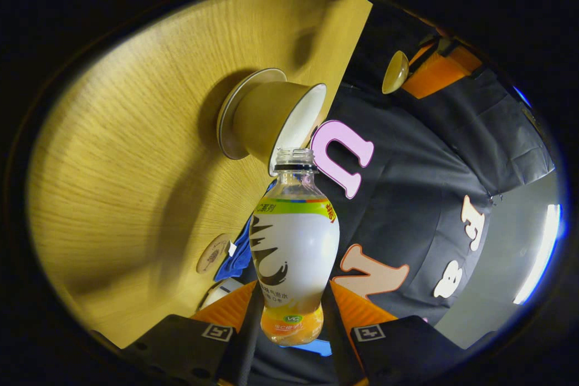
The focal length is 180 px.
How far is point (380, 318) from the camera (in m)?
0.075
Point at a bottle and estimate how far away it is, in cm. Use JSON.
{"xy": [295, 222], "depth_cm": 9.7}
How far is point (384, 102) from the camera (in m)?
0.601
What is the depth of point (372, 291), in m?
0.601
